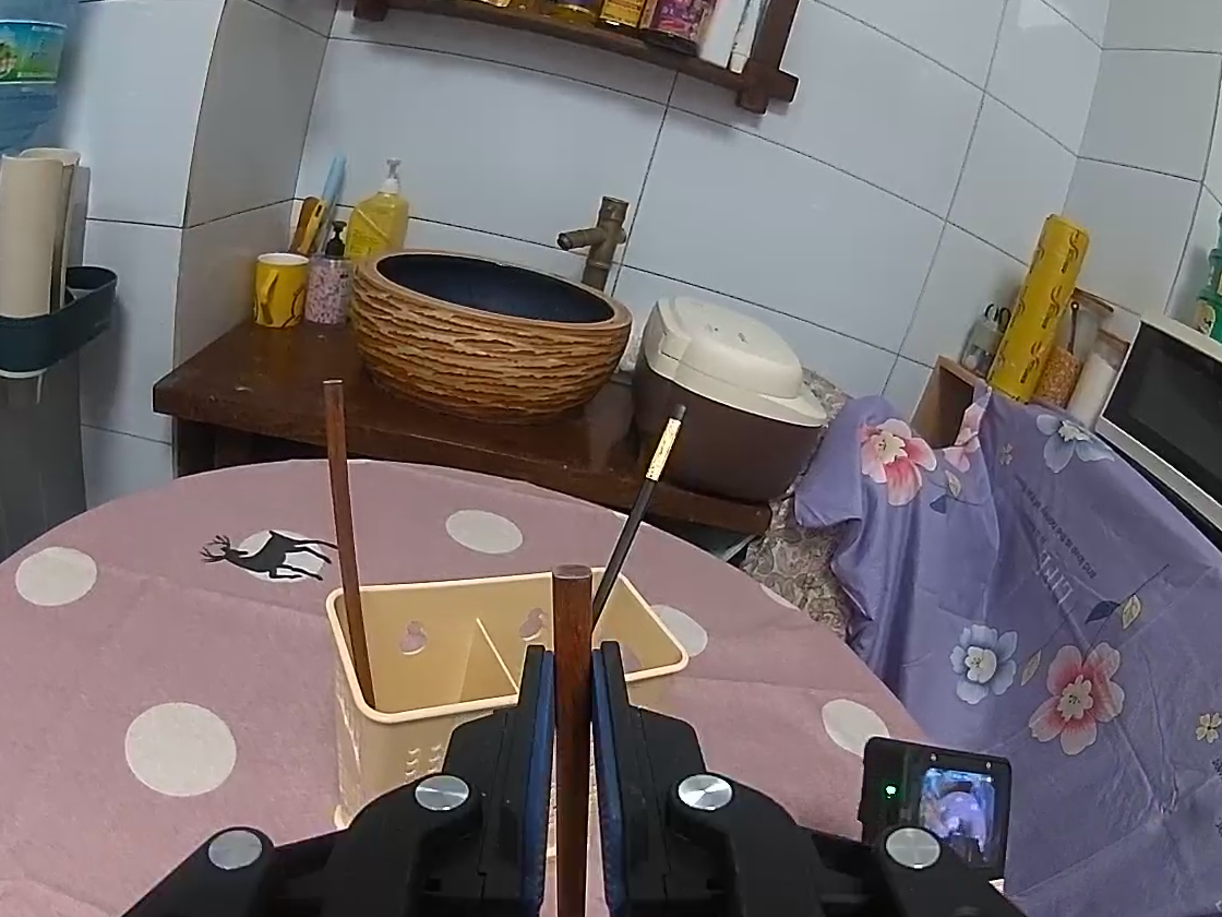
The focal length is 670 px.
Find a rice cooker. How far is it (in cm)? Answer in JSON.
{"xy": [731, 395], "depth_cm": 71.6}
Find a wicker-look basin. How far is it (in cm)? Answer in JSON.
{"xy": [491, 335], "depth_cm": 72.8}
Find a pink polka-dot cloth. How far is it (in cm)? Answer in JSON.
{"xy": [60, 690], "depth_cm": 31.2}
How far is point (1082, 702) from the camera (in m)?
0.670
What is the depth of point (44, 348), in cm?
52.4
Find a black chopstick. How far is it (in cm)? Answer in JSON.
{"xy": [633, 521], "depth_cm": 32.3}
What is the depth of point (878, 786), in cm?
25.1
